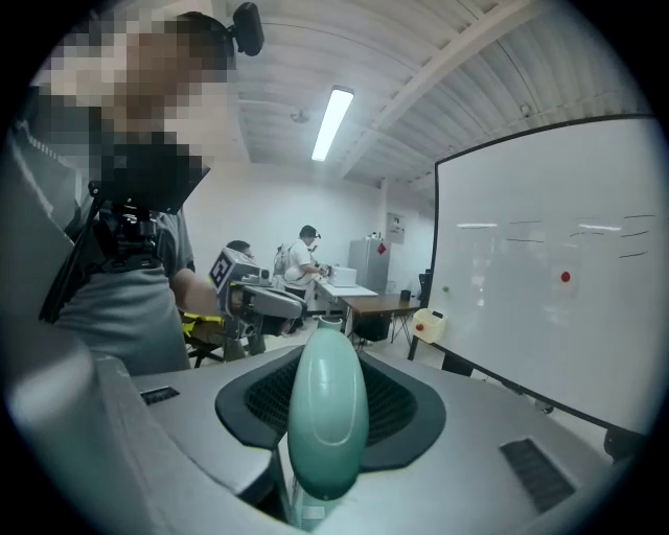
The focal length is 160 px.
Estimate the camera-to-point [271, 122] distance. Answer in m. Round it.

2.0

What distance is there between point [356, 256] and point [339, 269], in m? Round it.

0.8

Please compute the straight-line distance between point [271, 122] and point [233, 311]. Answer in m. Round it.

3.1

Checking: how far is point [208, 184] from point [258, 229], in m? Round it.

1.5

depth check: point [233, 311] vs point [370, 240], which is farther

point [370, 240]

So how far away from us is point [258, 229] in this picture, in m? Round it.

3.1

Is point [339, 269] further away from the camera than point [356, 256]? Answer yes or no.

no

